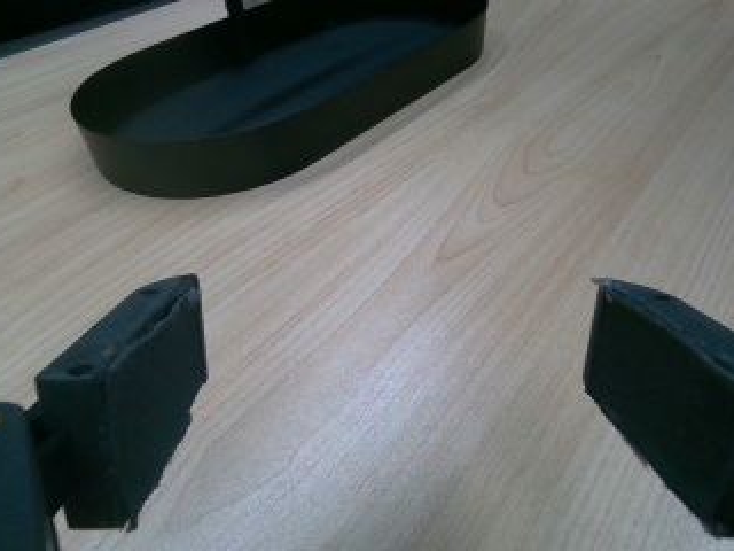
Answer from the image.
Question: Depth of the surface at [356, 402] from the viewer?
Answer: 150 millimeters or so.

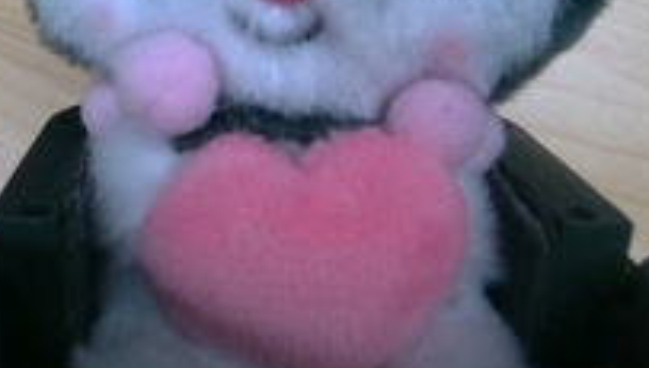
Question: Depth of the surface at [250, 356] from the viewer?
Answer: 76 millimeters or so.

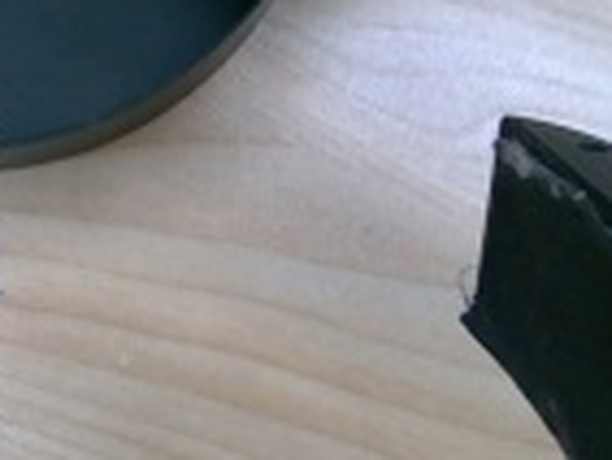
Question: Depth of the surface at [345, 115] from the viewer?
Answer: 200 millimeters or so.

